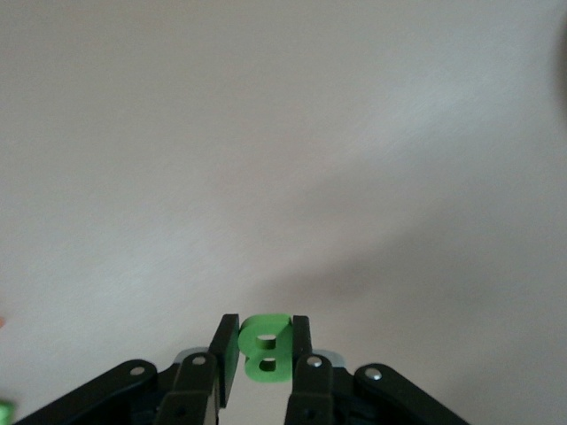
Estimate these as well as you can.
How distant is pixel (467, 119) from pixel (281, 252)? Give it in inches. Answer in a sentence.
Measured in 3D, the distance from pixel (281, 252) to pixel (467, 119) is 7.0in.
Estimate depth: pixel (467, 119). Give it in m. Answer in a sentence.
From the lens, pixel (467, 119) is about 0.264m away.
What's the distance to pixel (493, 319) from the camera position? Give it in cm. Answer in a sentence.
Relative to the camera, pixel (493, 319) sits at a depth of 25.9cm.
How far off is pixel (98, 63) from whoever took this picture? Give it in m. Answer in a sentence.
The z-distance from the camera to pixel (98, 63) is 0.261m.
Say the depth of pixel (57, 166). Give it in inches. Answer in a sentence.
The depth of pixel (57, 166) is 10.1in.
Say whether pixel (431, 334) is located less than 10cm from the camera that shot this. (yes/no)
no
